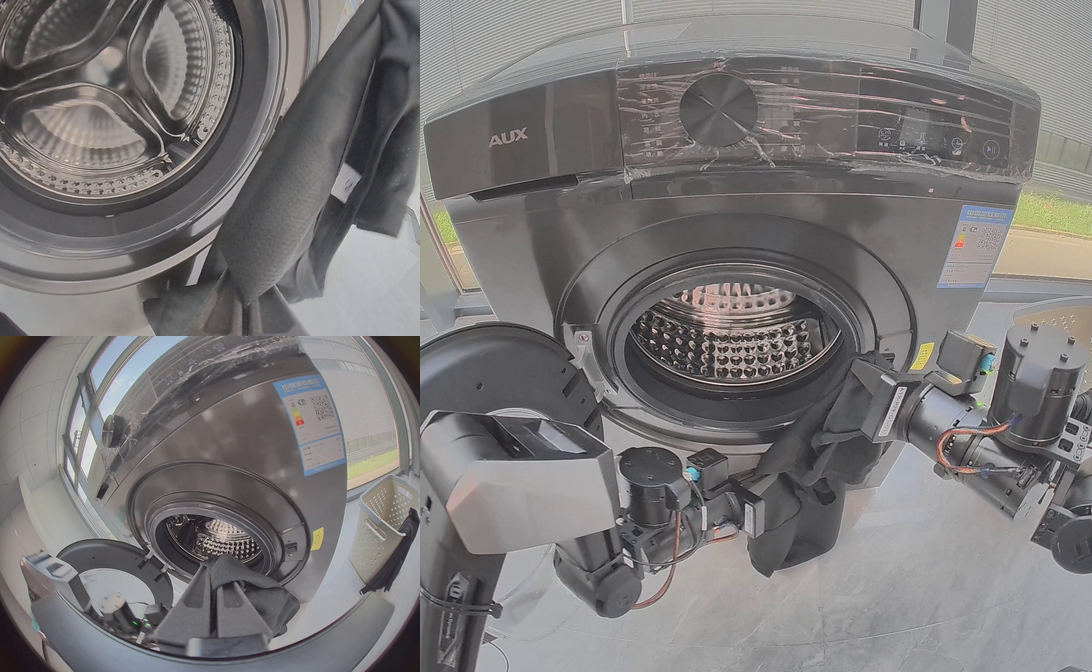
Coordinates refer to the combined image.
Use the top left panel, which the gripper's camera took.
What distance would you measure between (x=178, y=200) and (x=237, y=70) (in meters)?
0.188

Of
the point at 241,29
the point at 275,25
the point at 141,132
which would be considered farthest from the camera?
the point at 141,132

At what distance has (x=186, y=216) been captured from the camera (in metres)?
0.218

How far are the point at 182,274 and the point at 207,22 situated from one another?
0.540m

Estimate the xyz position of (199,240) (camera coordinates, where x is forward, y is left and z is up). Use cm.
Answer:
(25.9, 1.7, -10.8)

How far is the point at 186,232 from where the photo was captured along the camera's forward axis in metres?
0.234

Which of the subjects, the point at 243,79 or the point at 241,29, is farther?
the point at 243,79

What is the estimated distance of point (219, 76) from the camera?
0.423 meters

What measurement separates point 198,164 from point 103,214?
0.144 m

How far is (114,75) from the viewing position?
13.08 inches

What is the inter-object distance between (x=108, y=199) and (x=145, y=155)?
0.883ft

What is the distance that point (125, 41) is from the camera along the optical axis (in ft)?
0.997

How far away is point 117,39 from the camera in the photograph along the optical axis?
0.293m

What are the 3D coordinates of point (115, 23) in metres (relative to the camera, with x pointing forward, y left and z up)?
(0.276, 0.194, 0.276)

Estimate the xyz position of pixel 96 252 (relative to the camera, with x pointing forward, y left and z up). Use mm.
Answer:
(168, 123, -87)

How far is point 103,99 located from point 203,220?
0.330 metres

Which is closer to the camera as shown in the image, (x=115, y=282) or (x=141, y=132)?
(x=115, y=282)

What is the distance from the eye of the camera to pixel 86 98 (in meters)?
0.331

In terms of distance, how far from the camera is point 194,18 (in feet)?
1.180

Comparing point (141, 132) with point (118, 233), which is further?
point (141, 132)

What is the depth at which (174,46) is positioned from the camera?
0.379 meters

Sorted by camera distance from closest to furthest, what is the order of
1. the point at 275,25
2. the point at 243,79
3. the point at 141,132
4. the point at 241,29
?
the point at 275,25 < the point at 241,29 < the point at 243,79 < the point at 141,132

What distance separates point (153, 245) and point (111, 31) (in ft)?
1.254
